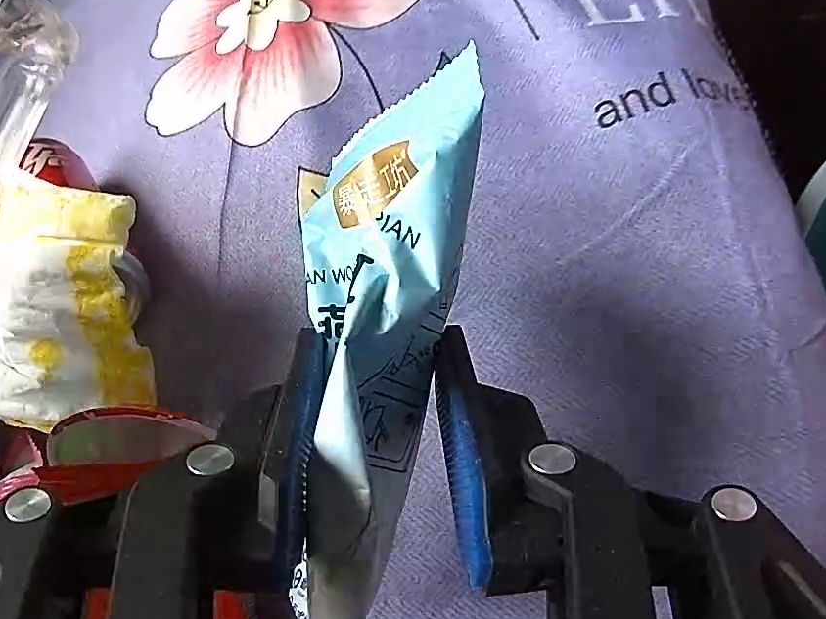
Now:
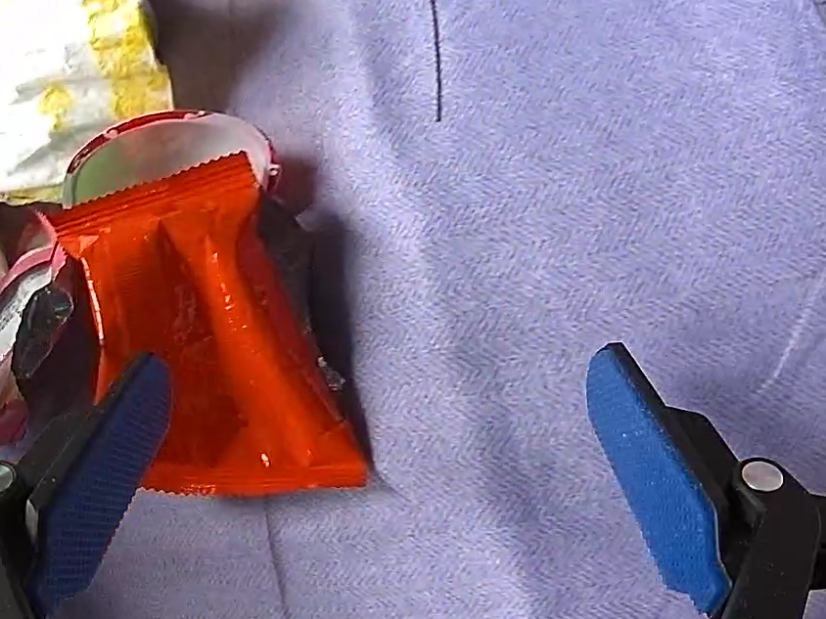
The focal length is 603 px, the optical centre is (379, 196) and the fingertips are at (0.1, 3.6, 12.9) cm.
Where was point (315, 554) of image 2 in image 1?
out of view
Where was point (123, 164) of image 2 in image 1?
[99, 443]
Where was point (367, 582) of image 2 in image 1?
out of view
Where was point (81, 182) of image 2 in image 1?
[63, 447]
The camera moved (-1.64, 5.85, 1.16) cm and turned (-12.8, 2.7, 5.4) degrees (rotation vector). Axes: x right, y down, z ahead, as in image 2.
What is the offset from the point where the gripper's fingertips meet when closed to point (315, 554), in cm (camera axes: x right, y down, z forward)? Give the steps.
Match in image 1: out of view, so can't triangulate
Depth ≈ 15.4 cm
Right of the camera ≈ -1.9 cm
Down from the camera ≈ 10.5 cm
From the fingertips = (right, down, depth) − fingertips = (-1.9, 10.5, 15.4) − (0.1, 3.6, 12.9) = (-2.0, 6.9, 2.5) cm
Is that point where the fingertips would close? no
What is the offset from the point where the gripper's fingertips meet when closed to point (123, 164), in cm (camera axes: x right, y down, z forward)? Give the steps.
Match in image 1: (99, 443)
Lens distortion: too large to triangulate
Depth ≈ 17.0 cm
Right of the camera ≈ -7.7 cm
Down from the camera ≈ -1.0 cm
From the fingertips = (right, down, depth) − fingertips = (-7.7, -1.0, 17.0) − (0.1, 3.6, 12.9) = (-7.8, -4.6, 4.1) cm
Is that point where the fingertips would close? no
